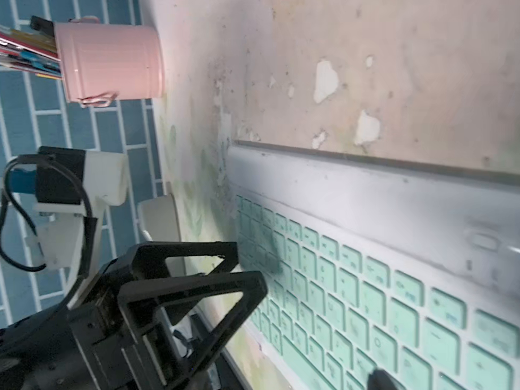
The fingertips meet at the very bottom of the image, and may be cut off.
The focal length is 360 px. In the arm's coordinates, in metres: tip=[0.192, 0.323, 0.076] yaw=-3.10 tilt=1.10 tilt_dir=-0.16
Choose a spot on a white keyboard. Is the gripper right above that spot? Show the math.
White keyboard: at (476, 286)
Going straight down, the gripper lands at: (451, 315)
Gap right in the image ≈ 0.008 m
Gap up in the image ≈ 0.015 m
Image right, in the arm's axes = (cos(yaw), sin(yaw)) = (cos(-3.10), sin(-3.10)) = (-0.999, -0.042)
Image up, in the arm's axes = (-sin(yaw), cos(yaw)) = (0.042, -0.999)
Move = gap right * image right + gap up * image up = 0.008 * (-0.999, -0.042) + 0.015 * (0.042, -0.999) = (-0.007, -0.015) m
New position = tip + move = (0.192, 0.323) + (-0.007, -0.015) = (0.185, 0.308) m
Length of the move = sqrt((-0.007)^2 + (-0.015)^2) = 0.017 m
Lined up (within 0.02 m)? 0.017 < 0.02, so yes
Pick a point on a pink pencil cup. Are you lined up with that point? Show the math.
Pink pencil cup: at (112, 63)
Going straight down, the gripper lands at: (451, 315)
Gap right in the image ≈ -0.429 m
Gap up in the image ≈ 0.084 m
Image right, in the arm's axes = (cos(yaw), sin(yaw)) = (cos(-3.10), sin(-3.10)) = (-0.999, -0.042)
Image up, in the arm's axes = (-sin(yaw), cos(yaw)) = (0.042, -0.999)
Move = gap right * image right + gap up * image up = -0.429 * (-0.999, -0.042) + 0.084 * (0.042, -0.999) = (0.432, -0.066) m
New position = tip + move = (0.192, 0.323) + (0.432, -0.066) = (0.624, 0.257) m
Length of the move = sqrt(0.432^2 + (-0.066)^2) = 0.437 m
Lined up (within 0.02 m)? 0.437 >= 0.02, so no
